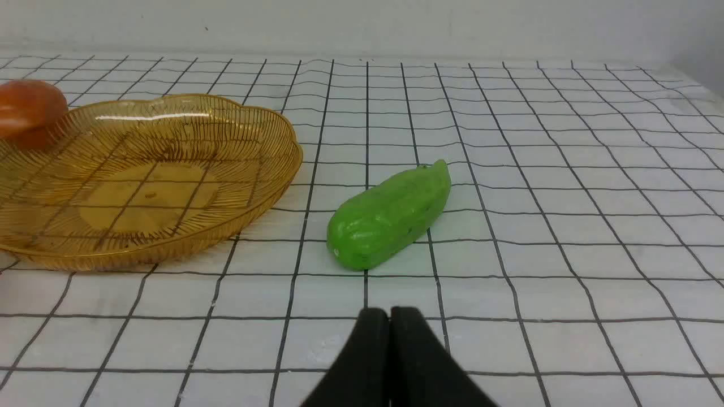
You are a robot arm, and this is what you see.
Which would the camera see as farther away: pixel (280, 124) or pixel (546, 386)? Answer: Pixel (280, 124).
how far is pixel (209, 149) from pixel (546, 386) in real life
[centimeters] A rough figure will do. Answer: 36 centimetres.
Work out how far pixel (209, 149) is from the camera's viewpoint. [centimeters] A rough figure will do. Answer: 49 centimetres.
